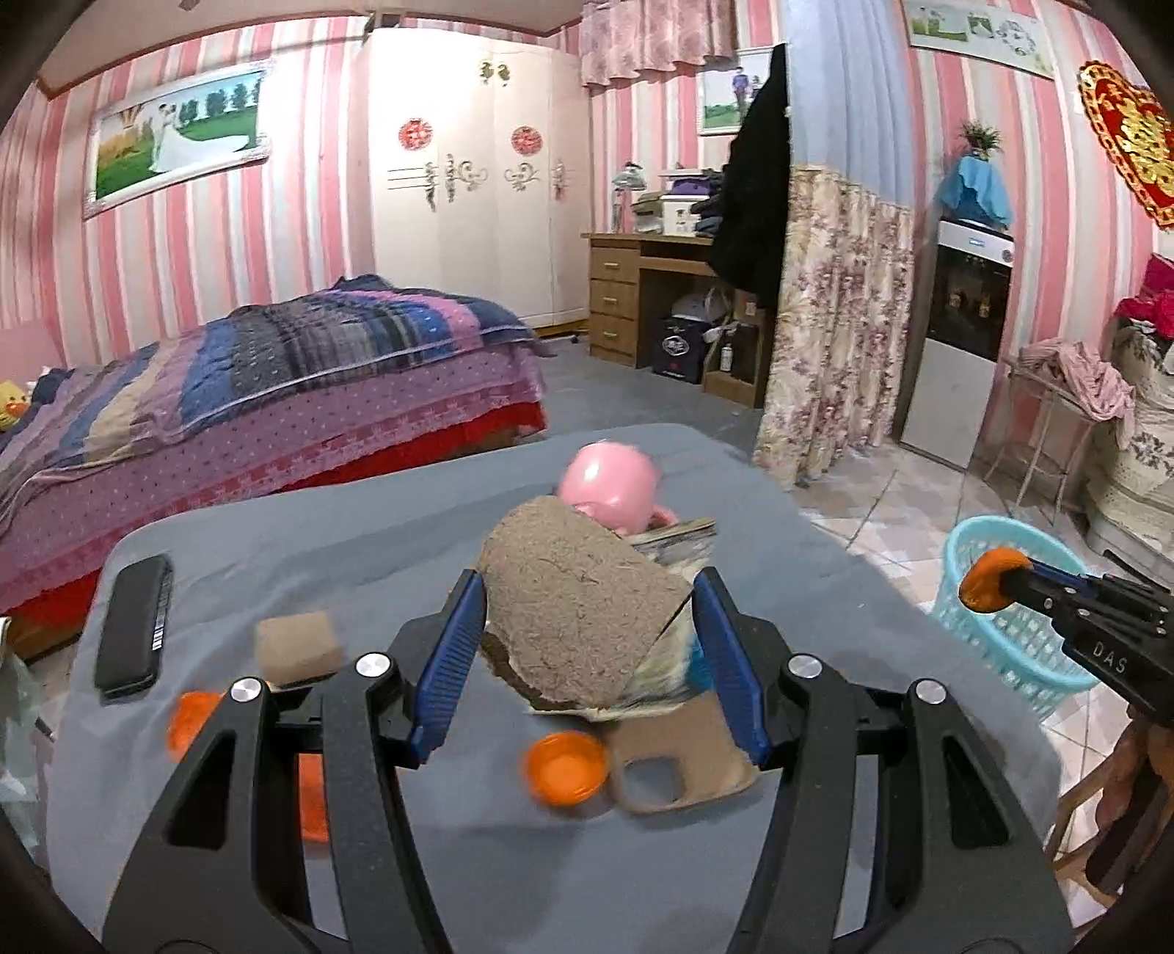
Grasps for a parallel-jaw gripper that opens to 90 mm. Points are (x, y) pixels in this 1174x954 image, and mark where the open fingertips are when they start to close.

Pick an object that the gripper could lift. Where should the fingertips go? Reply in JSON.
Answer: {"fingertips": [[511, 812], [620, 724]]}

